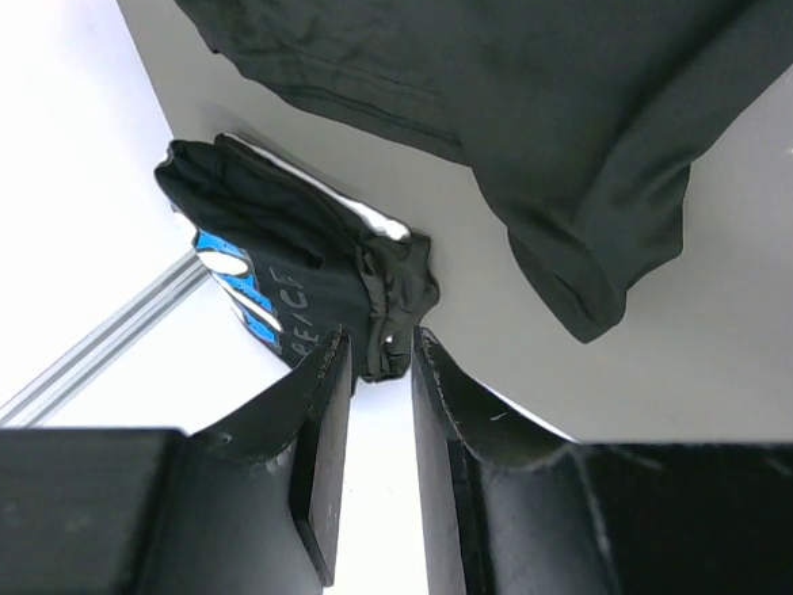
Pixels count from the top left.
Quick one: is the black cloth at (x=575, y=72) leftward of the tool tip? no
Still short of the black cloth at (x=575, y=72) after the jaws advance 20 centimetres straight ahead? no
